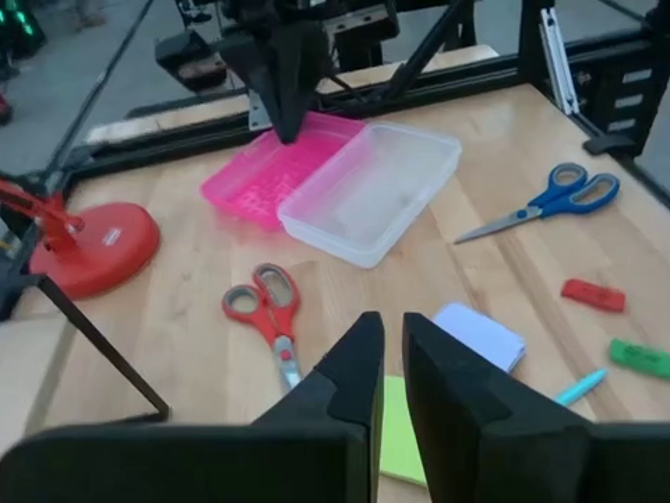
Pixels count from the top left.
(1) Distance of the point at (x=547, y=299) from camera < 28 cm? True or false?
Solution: False
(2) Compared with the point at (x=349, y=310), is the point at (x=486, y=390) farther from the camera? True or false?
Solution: False
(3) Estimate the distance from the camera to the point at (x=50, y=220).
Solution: Approximately 49.7 cm.
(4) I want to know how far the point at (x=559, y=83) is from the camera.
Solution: The point at (x=559, y=83) sits about 62.0 cm away.
